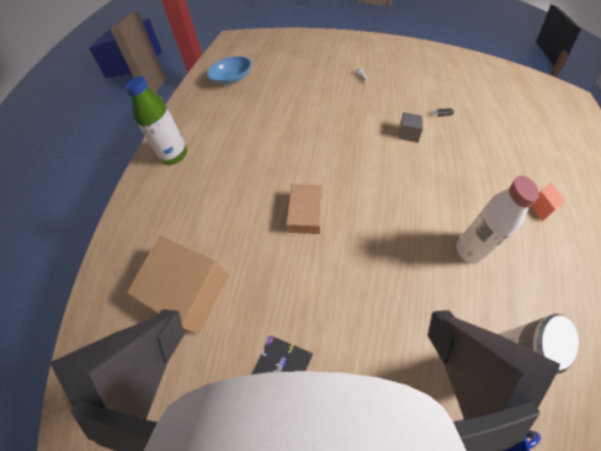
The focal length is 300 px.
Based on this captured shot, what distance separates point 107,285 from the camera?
364 mm

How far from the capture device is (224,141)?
47.3 centimetres

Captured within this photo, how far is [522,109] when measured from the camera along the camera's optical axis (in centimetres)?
48.4

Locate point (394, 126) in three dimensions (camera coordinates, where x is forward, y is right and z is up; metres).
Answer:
(0.464, 0.156, 0.165)

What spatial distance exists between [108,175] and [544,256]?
1.765 metres

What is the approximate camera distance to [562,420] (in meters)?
0.224

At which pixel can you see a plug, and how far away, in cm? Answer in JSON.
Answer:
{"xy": [442, 112], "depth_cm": 46.2}

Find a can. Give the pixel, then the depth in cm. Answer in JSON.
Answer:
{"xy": [548, 338], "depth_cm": 17.1}

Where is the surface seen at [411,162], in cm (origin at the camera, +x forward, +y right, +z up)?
(42.6, 16.8, 9.6)

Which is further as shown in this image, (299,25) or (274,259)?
(299,25)

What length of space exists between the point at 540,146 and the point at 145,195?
2.336 feet

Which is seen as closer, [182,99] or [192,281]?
[192,281]

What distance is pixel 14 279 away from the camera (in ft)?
3.677

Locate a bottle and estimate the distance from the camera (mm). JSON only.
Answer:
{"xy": [498, 221], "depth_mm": 262}

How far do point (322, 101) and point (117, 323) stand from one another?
0.481 meters

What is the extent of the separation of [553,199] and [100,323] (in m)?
0.679

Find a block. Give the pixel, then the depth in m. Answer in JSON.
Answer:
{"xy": [410, 127], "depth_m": 0.420}

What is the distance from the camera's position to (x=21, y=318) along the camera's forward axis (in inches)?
39.86

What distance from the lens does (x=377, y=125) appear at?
18.39 inches

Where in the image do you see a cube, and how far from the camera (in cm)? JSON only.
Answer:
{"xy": [547, 201], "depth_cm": 33.9}

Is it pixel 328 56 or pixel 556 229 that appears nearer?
pixel 556 229

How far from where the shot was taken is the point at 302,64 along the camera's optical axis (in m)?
0.569

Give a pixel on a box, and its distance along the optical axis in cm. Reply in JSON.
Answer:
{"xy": [304, 208], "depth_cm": 37.2}
